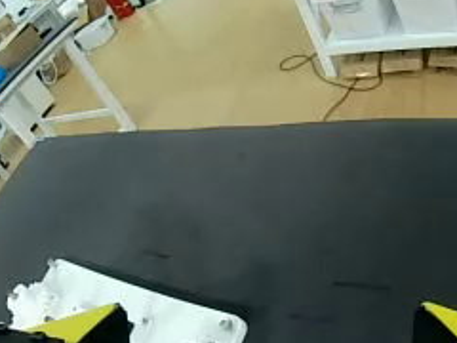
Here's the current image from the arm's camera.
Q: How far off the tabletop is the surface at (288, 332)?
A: Around 0.000 m.
